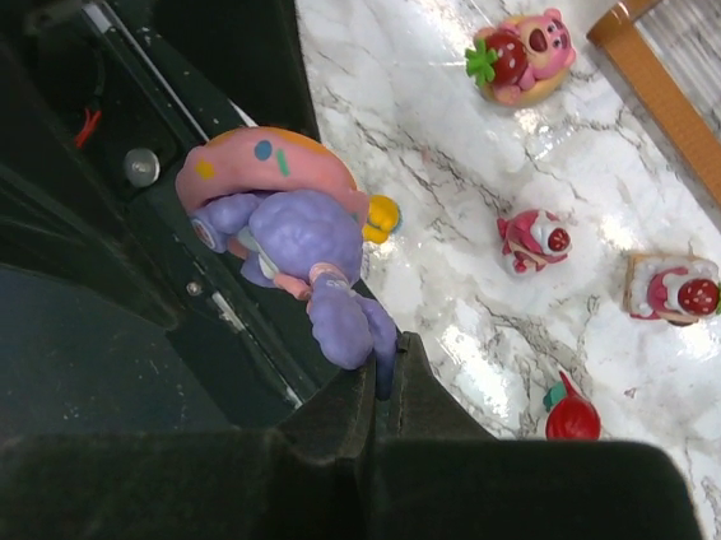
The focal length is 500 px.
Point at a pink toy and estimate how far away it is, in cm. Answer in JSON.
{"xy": [675, 289], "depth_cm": 27.9}
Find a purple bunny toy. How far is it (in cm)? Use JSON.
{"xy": [301, 241], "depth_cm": 13.3}
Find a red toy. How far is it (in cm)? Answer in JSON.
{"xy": [573, 419], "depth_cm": 31.6}
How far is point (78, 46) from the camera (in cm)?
35.8
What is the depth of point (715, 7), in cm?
30.6
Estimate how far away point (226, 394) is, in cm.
40.4
